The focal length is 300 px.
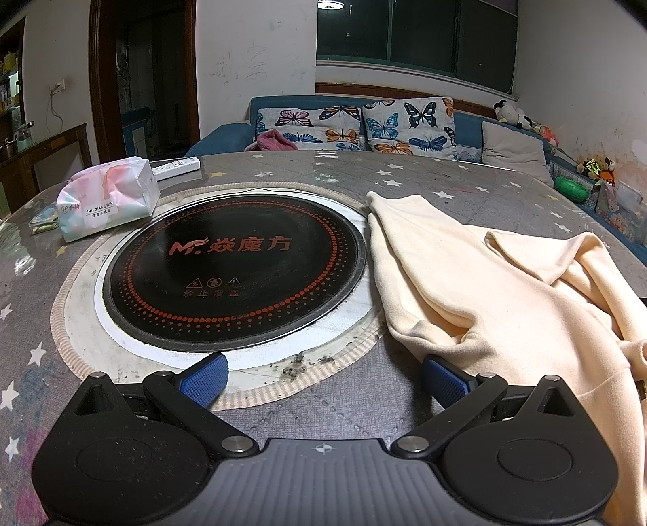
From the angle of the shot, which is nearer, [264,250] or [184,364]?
[184,364]

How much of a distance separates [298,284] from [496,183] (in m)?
0.443

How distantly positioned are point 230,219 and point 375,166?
0.264 m

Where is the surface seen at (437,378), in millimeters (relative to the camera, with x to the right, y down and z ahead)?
(49, 41, 120)

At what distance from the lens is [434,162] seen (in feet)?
1.656

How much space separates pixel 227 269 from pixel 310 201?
0.479 ft

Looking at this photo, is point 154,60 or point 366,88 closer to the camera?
point 366,88

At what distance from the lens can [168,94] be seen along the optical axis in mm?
2565

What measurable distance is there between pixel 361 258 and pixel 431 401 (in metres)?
0.136

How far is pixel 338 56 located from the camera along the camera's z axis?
2000 mm

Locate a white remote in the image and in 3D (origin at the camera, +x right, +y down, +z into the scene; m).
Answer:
(176, 167), at (-0.232, -0.183, 0.401)

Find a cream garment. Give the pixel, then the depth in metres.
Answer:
(506, 291), 0.185 metres

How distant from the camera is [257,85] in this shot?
157.3 centimetres

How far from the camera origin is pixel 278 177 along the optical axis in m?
0.389

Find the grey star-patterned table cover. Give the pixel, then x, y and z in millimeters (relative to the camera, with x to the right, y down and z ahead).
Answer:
(324, 409), at (0, 60, 136)

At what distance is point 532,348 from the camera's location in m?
0.132

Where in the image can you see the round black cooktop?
(235, 271)

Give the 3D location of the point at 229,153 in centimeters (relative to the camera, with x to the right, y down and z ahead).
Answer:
(-17.7, -24.2, 50.1)

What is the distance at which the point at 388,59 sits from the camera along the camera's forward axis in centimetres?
205.8

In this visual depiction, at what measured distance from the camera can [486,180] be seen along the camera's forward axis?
455 mm
